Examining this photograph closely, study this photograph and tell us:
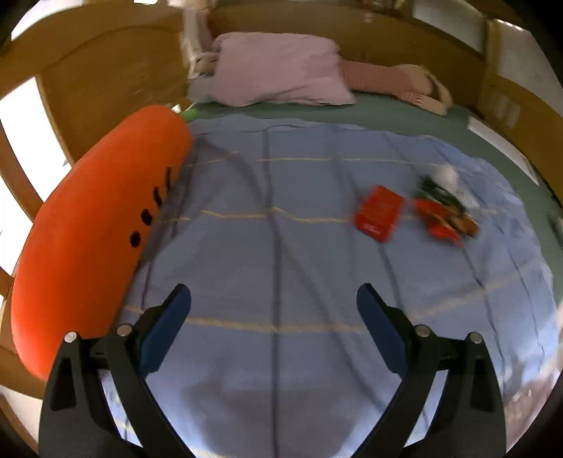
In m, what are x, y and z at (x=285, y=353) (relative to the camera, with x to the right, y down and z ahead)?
(0.012, 0.127, 0.190)

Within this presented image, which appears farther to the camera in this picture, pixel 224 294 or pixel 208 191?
pixel 208 191

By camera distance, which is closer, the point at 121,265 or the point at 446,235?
the point at 121,265

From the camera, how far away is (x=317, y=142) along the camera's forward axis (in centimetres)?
43.6

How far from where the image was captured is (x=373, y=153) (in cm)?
41.4

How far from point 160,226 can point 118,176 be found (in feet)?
0.390

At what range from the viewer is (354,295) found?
0.742 feet

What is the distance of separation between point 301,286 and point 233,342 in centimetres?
9.8

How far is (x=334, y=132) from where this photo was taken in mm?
469

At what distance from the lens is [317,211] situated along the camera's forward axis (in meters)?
0.310

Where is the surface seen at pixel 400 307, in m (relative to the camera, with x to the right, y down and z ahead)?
(0.150, 0.094, 0.209)

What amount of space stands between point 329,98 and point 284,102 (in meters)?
0.149

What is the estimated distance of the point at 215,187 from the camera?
35.0cm

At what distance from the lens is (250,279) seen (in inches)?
9.66

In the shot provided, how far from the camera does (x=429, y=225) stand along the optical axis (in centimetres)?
27.8

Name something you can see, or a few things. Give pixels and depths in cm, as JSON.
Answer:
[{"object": "pink pillow", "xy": [282, 69], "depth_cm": 58.5}, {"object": "blue blanket", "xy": [274, 247], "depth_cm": 27.2}, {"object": "flat red packet", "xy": [378, 213], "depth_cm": 27.4}, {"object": "white scrap", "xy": [447, 176], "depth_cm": 28.5}, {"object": "large orange carrot plush", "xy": [95, 229], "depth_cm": 16.6}, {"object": "striped soft toy", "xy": [394, 81], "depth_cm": 69.8}]

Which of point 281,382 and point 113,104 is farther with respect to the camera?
point 113,104

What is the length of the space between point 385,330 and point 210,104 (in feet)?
2.683
